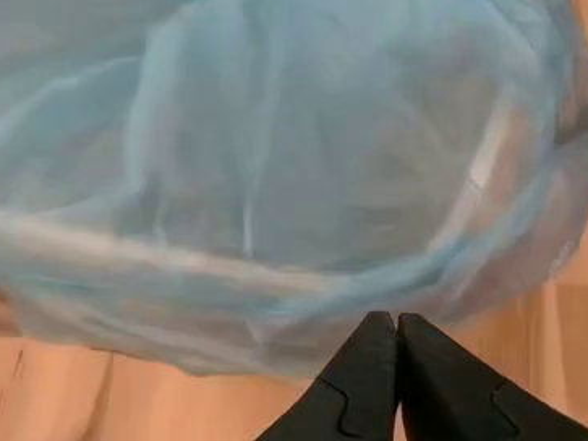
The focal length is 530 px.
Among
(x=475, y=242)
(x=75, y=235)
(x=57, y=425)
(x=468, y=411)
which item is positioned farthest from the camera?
(x=57, y=425)

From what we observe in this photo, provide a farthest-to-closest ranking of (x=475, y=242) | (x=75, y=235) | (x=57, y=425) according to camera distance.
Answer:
(x=57, y=425)
(x=75, y=235)
(x=475, y=242)

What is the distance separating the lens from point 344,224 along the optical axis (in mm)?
137

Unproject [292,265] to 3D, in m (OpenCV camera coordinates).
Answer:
(0.000, 0.012, 0.138)

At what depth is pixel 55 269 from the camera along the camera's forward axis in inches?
6.00

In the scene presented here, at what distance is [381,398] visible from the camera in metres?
0.066

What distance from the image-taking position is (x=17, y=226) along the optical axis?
0.154m

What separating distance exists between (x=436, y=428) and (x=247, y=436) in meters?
0.349

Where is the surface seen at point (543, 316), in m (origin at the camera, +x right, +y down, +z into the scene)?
(0.193, 0.074, 0.384)

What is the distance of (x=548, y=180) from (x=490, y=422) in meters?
0.085

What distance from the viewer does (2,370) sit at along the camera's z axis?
0.453 metres

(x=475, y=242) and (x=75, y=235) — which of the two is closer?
(x=475, y=242)

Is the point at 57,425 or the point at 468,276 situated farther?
the point at 57,425

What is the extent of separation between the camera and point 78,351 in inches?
17.55

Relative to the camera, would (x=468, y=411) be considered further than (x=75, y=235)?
No

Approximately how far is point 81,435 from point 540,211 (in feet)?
1.317

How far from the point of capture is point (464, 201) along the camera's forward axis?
0.419 ft

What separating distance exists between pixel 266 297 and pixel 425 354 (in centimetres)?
6.5

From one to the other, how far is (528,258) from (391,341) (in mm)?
61

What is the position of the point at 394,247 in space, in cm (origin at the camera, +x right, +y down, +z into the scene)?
(2.6, 0.7, 13.3)

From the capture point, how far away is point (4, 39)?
18.7 centimetres

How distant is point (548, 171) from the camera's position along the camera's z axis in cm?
12.5
